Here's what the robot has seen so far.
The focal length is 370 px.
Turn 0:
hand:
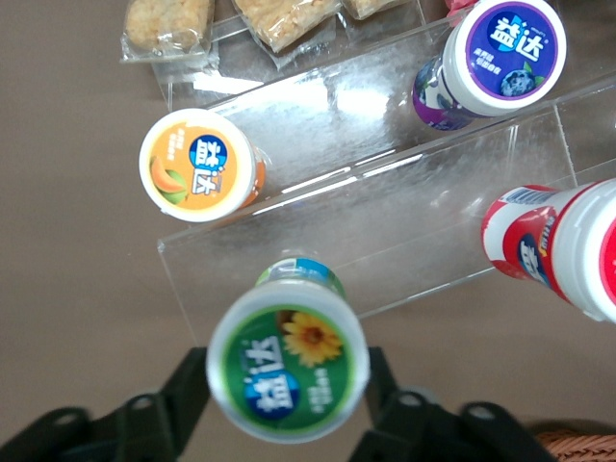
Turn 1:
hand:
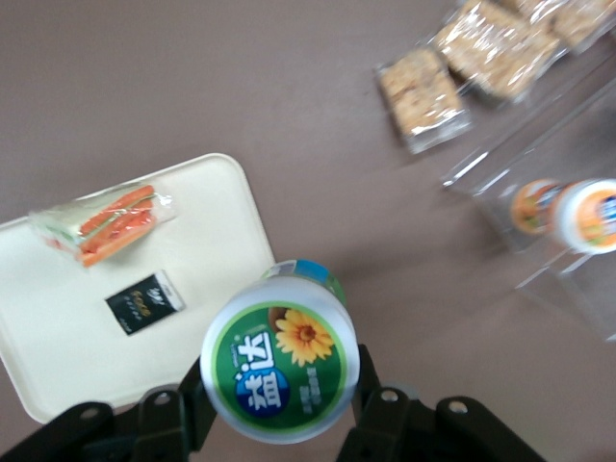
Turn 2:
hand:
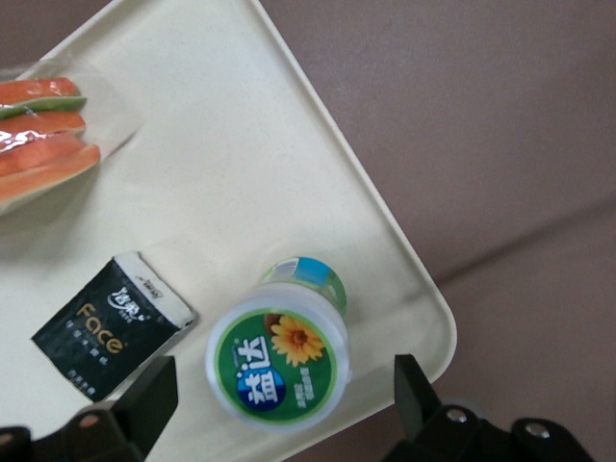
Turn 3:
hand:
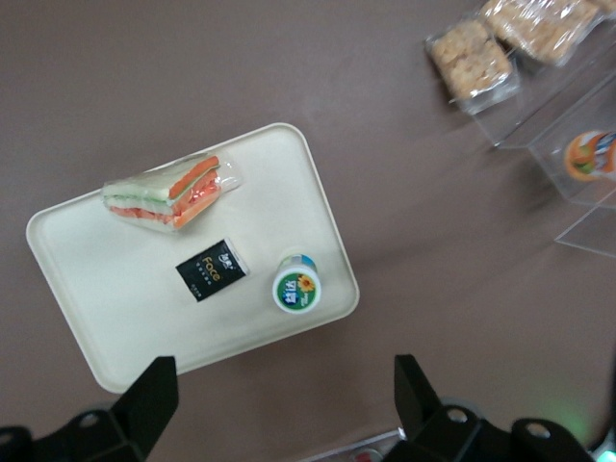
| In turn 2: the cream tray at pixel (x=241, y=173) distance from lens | 8.3 inches. |
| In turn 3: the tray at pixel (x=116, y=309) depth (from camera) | 19.7 inches. |
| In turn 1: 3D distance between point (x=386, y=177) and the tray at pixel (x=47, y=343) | 19.2 inches. |
